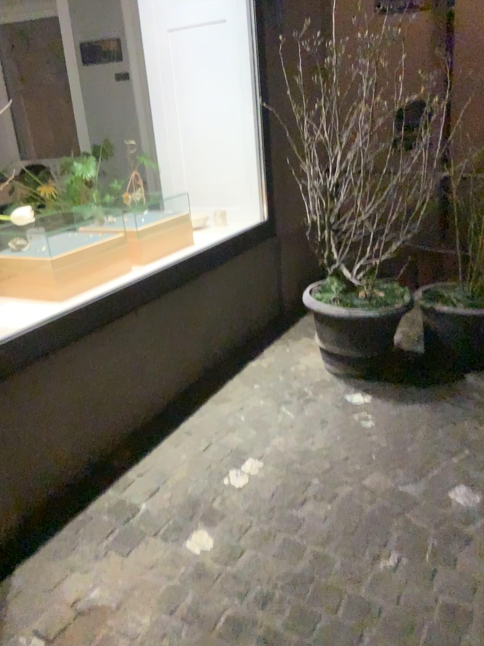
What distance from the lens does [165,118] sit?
3673 mm

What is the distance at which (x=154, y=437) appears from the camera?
2.52 metres

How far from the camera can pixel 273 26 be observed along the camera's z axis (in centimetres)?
358

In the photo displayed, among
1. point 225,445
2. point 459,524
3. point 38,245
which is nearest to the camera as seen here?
point 459,524

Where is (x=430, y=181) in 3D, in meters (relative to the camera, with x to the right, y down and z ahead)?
(0.95, -0.71, 2.81)

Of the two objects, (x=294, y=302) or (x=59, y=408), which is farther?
(x=294, y=302)

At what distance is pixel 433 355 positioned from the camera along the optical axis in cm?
297

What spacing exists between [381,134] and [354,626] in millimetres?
1996

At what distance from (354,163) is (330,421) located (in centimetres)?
127

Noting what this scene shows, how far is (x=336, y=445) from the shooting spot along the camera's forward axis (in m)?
2.38

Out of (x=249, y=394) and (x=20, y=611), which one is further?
(x=249, y=394)

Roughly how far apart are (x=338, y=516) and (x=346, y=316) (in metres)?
1.00

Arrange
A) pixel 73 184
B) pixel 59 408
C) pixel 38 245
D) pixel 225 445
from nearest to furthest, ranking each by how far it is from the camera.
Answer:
1. pixel 59 408
2. pixel 38 245
3. pixel 225 445
4. pixel 73 184

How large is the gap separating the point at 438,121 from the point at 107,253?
1681 mm

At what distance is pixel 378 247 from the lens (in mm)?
3037

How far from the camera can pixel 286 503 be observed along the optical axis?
80.5 inches

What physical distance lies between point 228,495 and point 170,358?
0.85 metres

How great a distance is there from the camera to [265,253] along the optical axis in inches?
139

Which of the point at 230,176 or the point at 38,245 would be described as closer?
the point at 38,245

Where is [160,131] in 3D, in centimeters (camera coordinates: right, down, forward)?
(-54, -127, 371)

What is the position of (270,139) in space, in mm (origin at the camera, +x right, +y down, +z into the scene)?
(186, -1202, 3675)

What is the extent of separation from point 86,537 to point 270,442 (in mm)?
851

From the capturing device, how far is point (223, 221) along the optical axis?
11.8ft
